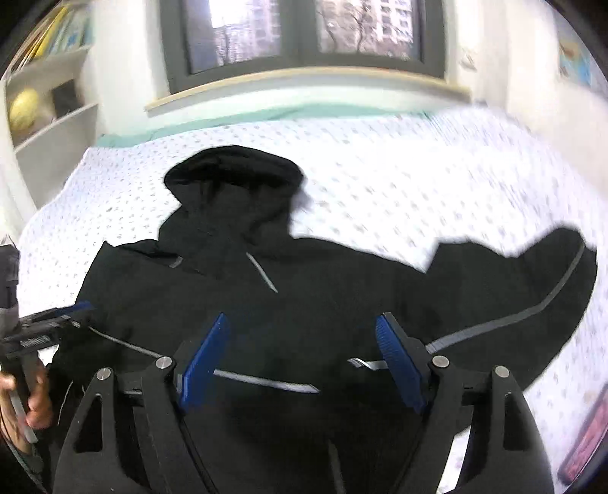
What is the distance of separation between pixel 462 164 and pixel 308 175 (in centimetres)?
39.2

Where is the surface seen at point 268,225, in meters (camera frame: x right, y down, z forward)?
(-0.050, -0.039, 0.340)

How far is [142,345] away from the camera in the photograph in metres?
0.220

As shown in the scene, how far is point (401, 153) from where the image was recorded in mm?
522

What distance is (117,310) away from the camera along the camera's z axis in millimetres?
254

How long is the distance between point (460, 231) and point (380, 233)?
5.92 inches

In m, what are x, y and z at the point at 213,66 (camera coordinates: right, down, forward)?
(-0.393, -0.822, 0.730)

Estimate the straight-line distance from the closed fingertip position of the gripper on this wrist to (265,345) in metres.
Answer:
0.113

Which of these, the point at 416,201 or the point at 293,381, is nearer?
the point at 293,381

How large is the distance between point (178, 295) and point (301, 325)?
16.8 centimetres

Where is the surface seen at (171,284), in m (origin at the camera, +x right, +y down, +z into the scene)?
(-0.182, 0.044, 0.286)

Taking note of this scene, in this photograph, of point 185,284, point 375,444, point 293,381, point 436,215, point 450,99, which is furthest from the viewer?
point 450,99

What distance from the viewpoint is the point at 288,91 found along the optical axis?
0.713 meters

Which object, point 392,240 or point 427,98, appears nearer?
point 392,240

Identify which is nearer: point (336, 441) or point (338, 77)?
point (336, 441)

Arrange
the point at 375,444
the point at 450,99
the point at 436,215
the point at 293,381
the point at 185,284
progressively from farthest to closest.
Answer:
1. the point at 450,99
2. the point at 436,215
3. the point at 185,284
4. the point at 293,381
5. the point at 375,444

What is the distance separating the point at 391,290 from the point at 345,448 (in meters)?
0.173

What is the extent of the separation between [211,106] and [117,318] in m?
0.852

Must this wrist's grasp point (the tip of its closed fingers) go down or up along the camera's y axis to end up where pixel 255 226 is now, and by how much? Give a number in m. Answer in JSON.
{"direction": "up", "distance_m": 0.075}

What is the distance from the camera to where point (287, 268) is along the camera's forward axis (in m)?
0.290

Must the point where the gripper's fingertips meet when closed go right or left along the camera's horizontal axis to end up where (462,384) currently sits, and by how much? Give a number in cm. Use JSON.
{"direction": "right", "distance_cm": 5.3}

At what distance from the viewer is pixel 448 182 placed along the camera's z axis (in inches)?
16.53

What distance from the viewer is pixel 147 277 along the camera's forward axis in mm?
296

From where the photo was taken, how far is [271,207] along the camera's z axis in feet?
1.205

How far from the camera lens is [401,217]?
367mm

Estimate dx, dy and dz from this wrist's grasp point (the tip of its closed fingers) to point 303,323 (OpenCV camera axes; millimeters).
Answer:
(0, 37, 103)

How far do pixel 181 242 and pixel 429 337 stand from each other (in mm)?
359
